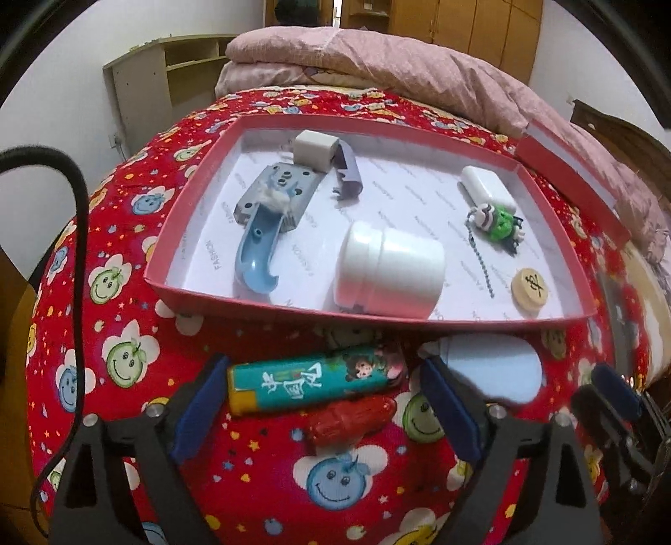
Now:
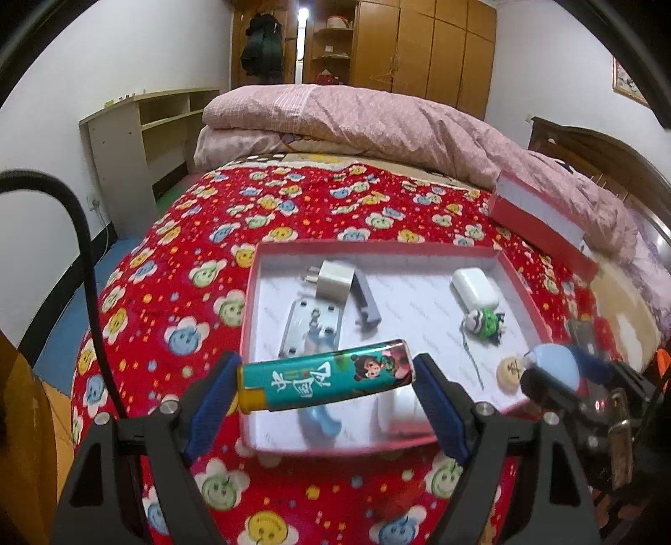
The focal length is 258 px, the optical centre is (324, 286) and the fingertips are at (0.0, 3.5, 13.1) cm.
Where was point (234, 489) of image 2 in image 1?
[141, 360]
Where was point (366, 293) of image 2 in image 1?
[348, 159]
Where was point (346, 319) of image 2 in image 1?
[323, 187]
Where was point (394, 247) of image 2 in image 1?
[393, 130]
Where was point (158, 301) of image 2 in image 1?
[137, 177]
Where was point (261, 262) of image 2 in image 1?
[243, 136]
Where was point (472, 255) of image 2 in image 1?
[488, 161]
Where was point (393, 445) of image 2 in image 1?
[344, 315]
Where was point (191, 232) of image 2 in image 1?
[190, 129]
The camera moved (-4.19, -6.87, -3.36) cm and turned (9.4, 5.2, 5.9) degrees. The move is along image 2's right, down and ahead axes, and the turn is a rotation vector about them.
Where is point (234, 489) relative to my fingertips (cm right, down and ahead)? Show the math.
In image 1: (141, 360)
Lens distortion: too large to triangulate
Depth by eye ~ 12.3 cm
Right of the camera ~ -6.0 cm
Down from the camera ~ 13.5 cm
Offset = (right, down, depth) - fingertips = (-6.0, 13.5, 12.3) - (0.0, 3.5, 13.1) = (-6.0, 10.0, -0.8) cm
Between the fingers? no
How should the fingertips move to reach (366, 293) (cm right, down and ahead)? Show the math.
In image 1: (348, 159)
Lens distortion: too large to triangulate
Depth by eye ~ 21.6 cm
Right of the camera = (x - centre x) * depth / focal length = (366 - 324) * 21.6 / 258 = 3.5 cm
Down from the camera = (y - centre y) * depth / focal length = (293 - 286) * 21.6 / 258 = 0.6 cm
Offset = (right, down, depth) - fingertips = (3.5, 0.6, 21.6) - (0.0, 3.5, 13.1) = (3.5, -2.9, 8.5) cm
Between the fingers? no
